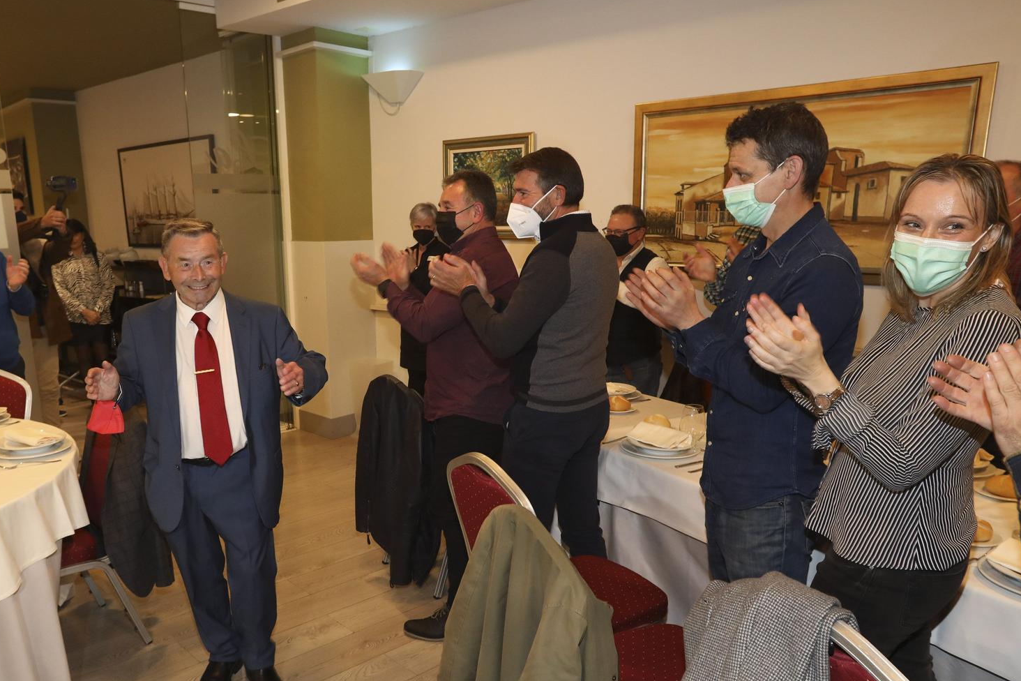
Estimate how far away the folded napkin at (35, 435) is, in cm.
290.4
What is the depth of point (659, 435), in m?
2.855
